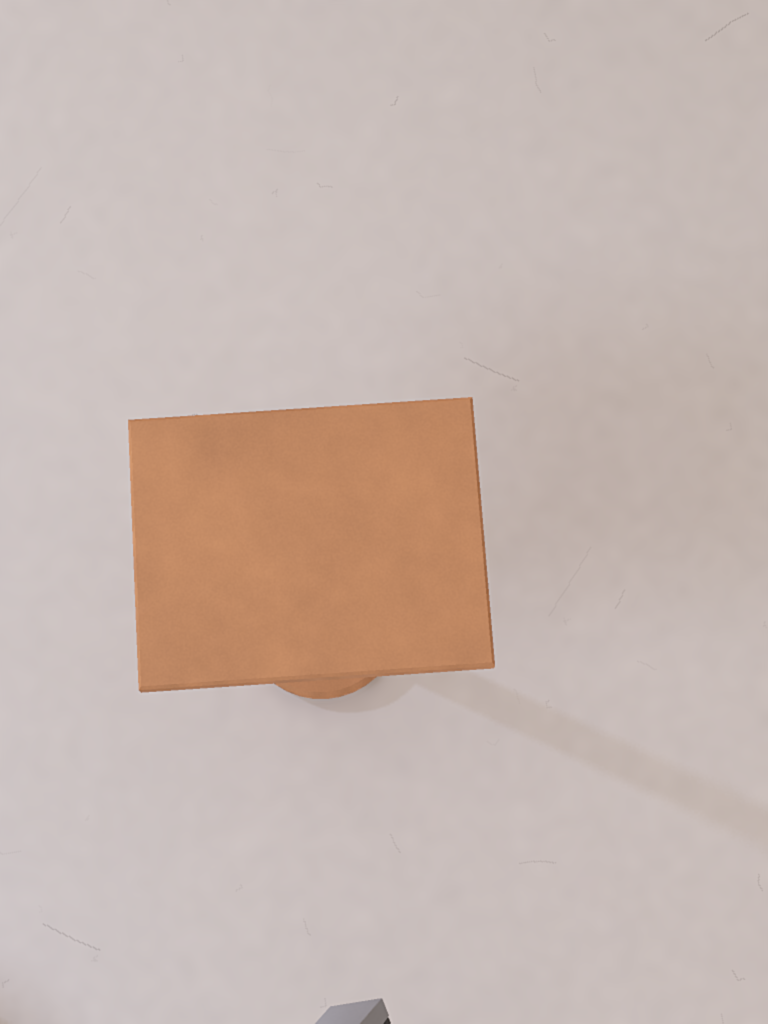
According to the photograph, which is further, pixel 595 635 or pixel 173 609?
pixel 595 635

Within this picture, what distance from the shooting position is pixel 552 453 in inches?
30.47

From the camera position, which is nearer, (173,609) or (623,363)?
(173,609)

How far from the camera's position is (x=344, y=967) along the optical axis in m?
0.73

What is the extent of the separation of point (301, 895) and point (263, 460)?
0.653 ft

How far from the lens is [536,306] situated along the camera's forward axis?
0.79 metres

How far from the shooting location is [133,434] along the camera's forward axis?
2.042 feet

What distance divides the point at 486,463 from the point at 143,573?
20.4 centimetres

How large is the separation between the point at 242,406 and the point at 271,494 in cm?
16.6

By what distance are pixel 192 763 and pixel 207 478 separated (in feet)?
0.55

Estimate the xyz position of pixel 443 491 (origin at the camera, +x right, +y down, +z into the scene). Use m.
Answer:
(0.019, -0.007, 0.618)

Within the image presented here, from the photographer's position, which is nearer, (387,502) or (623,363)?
(387,502)

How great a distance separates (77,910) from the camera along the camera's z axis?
0.73 m

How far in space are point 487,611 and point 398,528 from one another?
1.55 inches

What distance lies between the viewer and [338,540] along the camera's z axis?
2.016ft

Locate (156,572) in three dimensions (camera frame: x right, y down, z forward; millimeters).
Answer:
(-73, 19, 612)

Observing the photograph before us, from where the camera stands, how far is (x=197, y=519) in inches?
24.25

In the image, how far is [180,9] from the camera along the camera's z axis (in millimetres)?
820

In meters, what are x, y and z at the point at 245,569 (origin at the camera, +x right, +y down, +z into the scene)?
(-0.045, 0.019, 0.612)

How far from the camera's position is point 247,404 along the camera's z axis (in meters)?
0.78

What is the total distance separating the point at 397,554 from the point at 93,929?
220 mm
